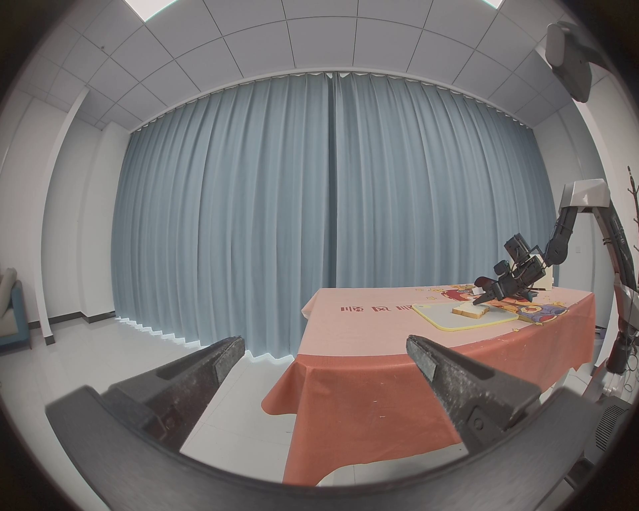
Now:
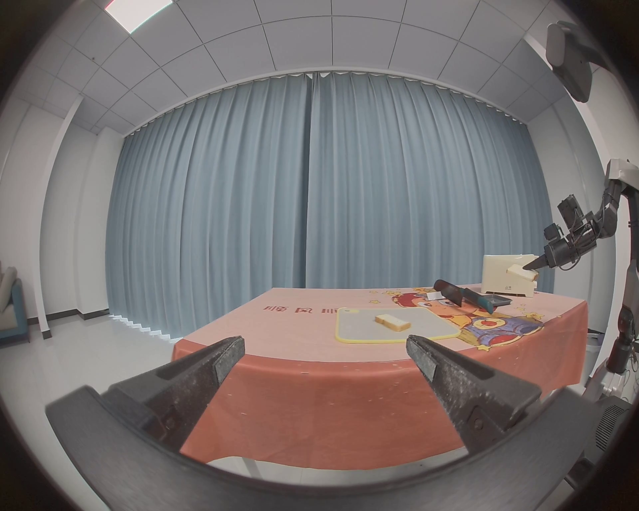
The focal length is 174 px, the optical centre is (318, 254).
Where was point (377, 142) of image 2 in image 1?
[401, 144]
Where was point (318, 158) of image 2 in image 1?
[345, 158]
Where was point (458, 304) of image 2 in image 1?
[499, 297]
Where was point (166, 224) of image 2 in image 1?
[181, 223]
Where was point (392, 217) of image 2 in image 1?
[416, 218]
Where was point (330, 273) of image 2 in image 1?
[360, 272]
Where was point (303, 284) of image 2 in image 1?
[333, 284]
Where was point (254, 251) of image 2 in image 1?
[280, 251]
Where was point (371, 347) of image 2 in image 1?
[470, 331]
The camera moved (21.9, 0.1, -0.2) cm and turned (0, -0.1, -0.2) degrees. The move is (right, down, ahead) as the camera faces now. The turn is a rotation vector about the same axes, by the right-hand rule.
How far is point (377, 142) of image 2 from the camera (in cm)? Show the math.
In image 1: (401, 144)
Lens distortion: too large to triangulate
Depth by eye ≈ 126.7 cm
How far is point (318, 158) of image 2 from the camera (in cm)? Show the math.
In image 1: (345, 158)
Lens distortion: too large to triangulate
Depth by eye ≈ 127.4 cm
